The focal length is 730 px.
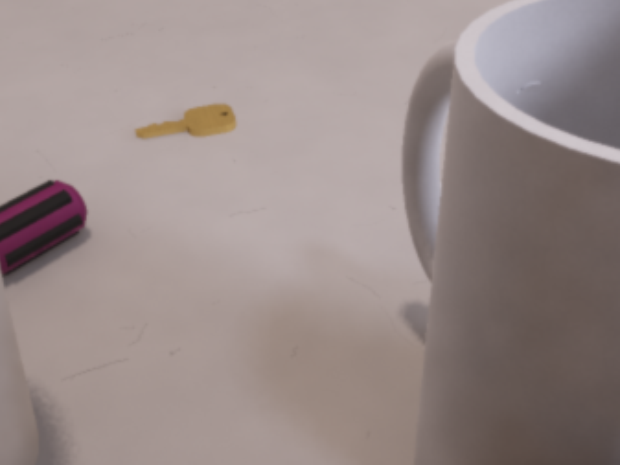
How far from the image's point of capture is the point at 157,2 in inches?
17.77

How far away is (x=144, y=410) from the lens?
198 mm

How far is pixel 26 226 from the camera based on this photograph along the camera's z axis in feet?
0.791

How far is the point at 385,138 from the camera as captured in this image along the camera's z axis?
31.1cm

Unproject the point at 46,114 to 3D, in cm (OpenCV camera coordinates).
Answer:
(-12.3, -5.5, 34.0)

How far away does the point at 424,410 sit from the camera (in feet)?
0.536

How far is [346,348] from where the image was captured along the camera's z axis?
0.215m

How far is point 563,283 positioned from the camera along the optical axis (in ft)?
0.357

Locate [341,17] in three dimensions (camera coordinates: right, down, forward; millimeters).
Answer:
(17, -120, 419)

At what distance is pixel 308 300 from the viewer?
232 mm
